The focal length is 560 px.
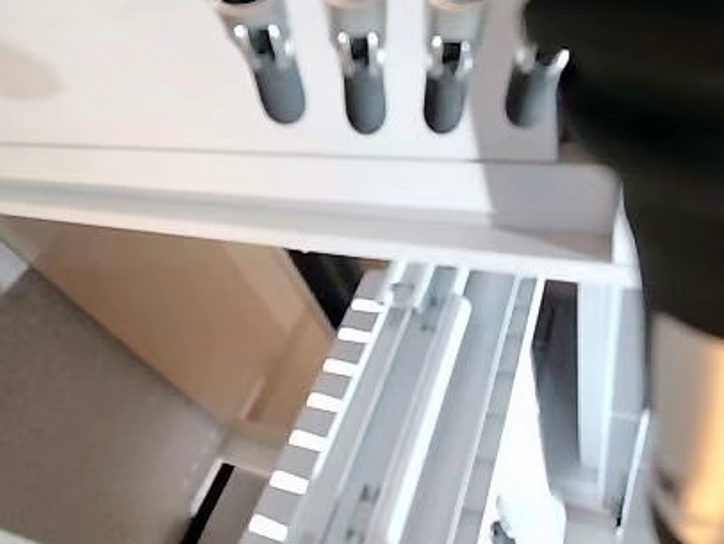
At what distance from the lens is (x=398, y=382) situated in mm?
396

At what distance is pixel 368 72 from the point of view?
0.611 feet

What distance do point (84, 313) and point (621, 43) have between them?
3.357 ft

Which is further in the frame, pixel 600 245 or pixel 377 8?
pixel 600 245

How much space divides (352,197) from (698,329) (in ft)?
1.142

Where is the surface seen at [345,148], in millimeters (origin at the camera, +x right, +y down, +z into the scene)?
(-10, -80, 372)

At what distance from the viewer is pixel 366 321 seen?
17.98 inches

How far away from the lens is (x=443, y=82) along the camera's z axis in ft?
0.660

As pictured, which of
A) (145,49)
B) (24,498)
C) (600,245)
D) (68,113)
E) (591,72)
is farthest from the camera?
(24,498)

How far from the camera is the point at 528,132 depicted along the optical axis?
295mm

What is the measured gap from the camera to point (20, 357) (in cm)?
88.9

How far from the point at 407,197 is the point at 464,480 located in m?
0.184

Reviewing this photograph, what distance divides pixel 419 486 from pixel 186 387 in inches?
34.59

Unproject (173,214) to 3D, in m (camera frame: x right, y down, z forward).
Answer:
(-0.157, -0.048, 0.497)

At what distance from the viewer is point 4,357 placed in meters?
0.872

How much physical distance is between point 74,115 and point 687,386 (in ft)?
1.704

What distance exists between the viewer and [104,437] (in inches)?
39.66

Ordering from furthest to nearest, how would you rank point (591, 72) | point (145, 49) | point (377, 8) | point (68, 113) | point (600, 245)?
1. point (68, 113)
2. point (145, 49)
3. point (600, 245)
4. point (377, 8)
5. point (591, 72)

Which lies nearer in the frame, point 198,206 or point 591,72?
point 591,72

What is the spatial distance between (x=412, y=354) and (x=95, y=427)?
2.561ft

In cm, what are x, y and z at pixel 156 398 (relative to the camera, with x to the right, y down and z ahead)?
(-37.7, 23.6, 108.3)

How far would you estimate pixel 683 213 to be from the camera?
0.057 metres
